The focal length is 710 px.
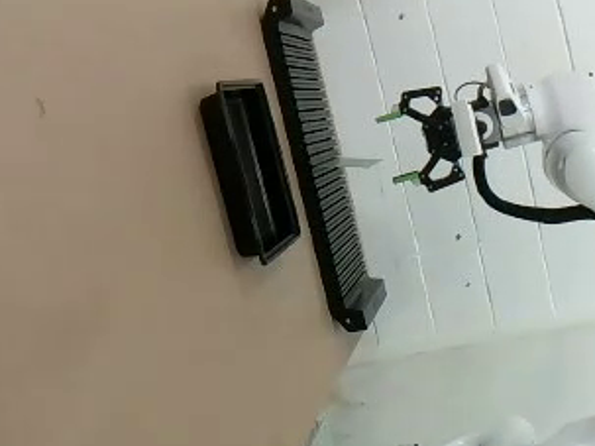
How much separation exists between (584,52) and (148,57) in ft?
5.62

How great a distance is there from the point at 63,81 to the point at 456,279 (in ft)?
5.93

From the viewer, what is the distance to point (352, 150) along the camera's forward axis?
2224 millimetres

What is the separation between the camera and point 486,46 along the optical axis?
6.779ft

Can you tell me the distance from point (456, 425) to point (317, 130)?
4.689ft

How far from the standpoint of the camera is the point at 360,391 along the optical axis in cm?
225.6

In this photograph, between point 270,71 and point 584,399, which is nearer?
point 270,71

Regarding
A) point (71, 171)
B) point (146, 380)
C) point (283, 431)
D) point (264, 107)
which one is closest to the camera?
point (71, 171)

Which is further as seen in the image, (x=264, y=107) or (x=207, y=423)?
(x=264, y=107)

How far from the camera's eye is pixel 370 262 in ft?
7.30

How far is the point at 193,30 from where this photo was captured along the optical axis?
725 mm

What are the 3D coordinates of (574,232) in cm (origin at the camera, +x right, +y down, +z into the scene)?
(82.4, 1.6, 201.7)

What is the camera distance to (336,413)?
228.5cm

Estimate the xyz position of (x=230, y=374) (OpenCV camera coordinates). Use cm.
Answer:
(-6.3, 13.9, 64.8)

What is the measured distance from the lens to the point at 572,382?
2.00 metres

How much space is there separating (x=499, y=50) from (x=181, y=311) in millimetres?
1736

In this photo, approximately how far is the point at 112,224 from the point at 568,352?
1.81 m

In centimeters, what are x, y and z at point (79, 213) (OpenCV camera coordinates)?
(-15.0, -0.9, 47.7)

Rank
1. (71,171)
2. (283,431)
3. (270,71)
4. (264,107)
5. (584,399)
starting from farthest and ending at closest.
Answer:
(584,399) > (270,71) > (264,107) > (283,431) > (71,171)

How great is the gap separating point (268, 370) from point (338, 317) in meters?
0.27

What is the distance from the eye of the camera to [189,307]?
60.0 cm

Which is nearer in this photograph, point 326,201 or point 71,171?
point 71,171

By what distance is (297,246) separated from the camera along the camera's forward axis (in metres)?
0.91
